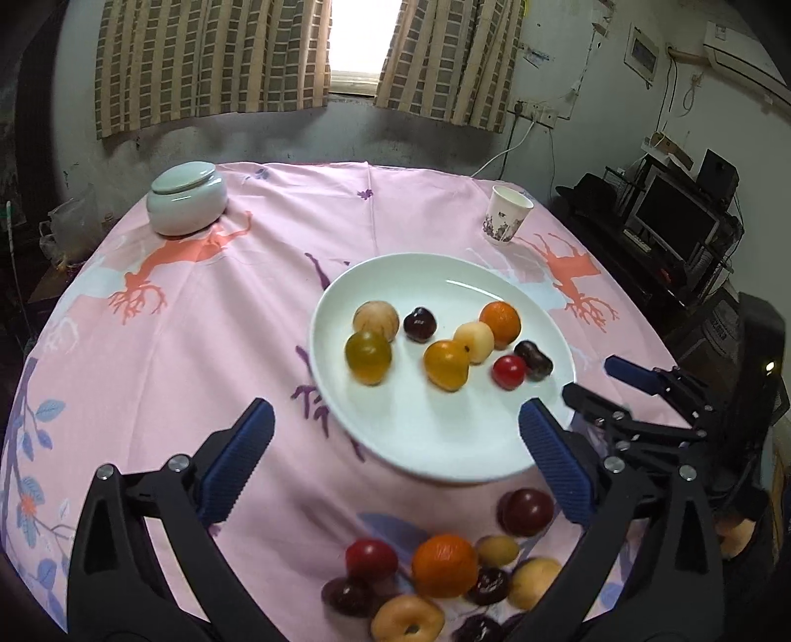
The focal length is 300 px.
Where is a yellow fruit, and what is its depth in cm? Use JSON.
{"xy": [446, 359], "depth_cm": 24.4}
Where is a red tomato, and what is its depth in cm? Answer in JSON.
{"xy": [372, 560], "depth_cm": 13.7}
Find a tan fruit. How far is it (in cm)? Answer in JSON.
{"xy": [476, 335], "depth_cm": 26.8}
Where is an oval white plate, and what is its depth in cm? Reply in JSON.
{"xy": [460, 437], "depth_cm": 22.7}
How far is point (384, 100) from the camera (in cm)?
78.4
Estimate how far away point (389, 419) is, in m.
0.230
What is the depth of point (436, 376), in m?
0.247
